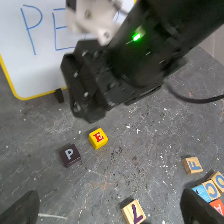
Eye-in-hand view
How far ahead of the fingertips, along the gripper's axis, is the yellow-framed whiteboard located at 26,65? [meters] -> Roughly 0.231m ahead of the tips.
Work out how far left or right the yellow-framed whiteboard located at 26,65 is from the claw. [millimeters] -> Around 158mm to the left.
